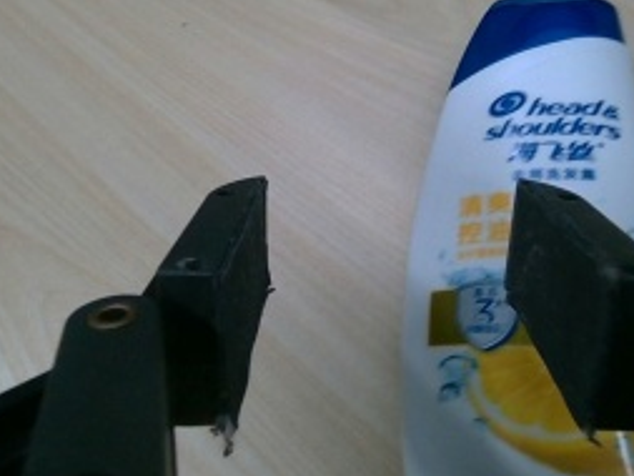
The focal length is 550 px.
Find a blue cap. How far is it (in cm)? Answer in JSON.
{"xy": [532, 21], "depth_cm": 16.0}
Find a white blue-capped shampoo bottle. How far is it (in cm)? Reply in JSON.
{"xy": [540, 121], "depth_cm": 13.8}
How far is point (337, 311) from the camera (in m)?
0.157
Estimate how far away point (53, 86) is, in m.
0.221
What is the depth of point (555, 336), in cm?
8.2
